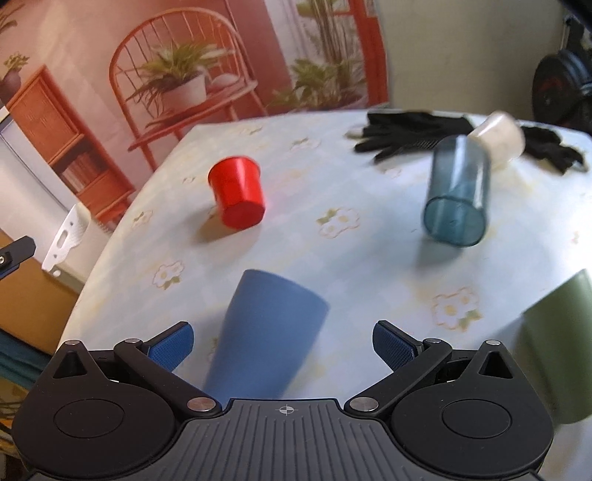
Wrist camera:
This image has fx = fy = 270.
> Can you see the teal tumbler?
Yes.
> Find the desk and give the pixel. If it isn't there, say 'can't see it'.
(370, 259)
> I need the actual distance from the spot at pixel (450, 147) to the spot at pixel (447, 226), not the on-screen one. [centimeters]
About 8.5 cm.
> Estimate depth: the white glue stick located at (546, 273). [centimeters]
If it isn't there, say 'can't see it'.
can't see it
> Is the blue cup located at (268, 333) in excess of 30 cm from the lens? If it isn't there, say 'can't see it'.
No.
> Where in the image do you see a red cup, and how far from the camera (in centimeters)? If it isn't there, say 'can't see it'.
(239, 196), 28.2 cm
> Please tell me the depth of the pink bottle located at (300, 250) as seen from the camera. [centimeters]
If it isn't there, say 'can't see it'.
can't see it
